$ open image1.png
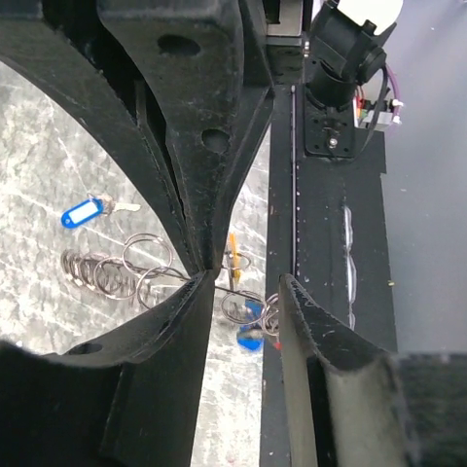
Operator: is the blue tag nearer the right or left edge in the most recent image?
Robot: left
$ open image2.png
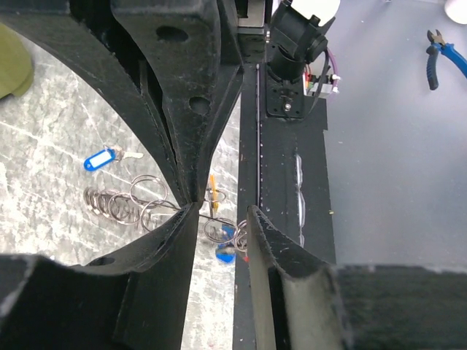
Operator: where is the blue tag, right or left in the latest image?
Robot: left
